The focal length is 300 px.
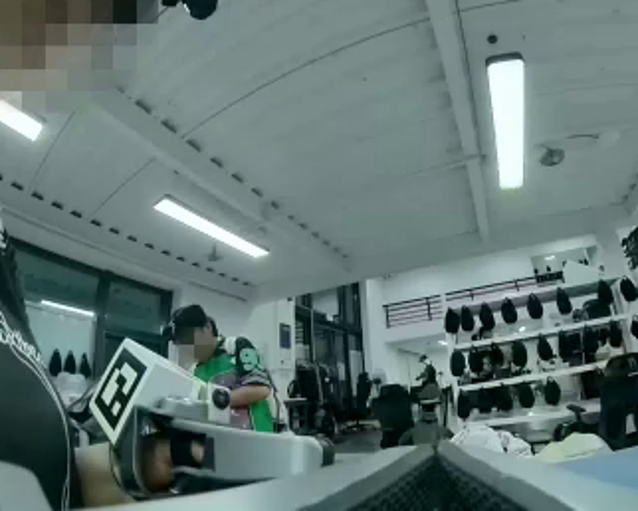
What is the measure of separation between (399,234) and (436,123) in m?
1.680

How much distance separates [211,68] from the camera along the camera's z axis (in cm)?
175.7

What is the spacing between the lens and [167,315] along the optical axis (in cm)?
408.4

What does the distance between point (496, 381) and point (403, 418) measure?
1123 mm

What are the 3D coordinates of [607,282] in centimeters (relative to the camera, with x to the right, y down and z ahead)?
(259.9, 16.6, 189.0)

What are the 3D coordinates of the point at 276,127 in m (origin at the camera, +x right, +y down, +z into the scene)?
(-0.330, -0.894, 2.182)

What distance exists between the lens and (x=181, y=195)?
282.6 centimetres

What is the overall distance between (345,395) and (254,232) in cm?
363.4

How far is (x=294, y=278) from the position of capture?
468.2 centimetres

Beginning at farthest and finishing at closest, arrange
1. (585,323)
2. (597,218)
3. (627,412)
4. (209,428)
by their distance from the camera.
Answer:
(597,218), (585,323), (627,412), (209,428)

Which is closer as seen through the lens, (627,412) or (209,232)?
(627,412)

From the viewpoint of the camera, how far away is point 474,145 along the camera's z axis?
1.894m

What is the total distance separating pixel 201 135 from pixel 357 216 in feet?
5.422

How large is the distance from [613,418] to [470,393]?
1286 mm

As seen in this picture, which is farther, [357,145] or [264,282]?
[264,282]

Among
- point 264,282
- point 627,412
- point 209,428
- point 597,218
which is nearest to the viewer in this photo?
point 209,428

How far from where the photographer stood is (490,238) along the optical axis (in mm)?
3252

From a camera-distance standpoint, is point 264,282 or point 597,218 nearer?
point 597,218

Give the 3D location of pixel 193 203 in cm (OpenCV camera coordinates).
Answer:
(-117.6, -49.0, 293.1)

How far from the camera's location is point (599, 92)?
138.6cm

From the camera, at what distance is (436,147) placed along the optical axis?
2.214 meters

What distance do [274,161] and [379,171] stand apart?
85.7 cm

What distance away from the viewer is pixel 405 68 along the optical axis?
65.37 inches
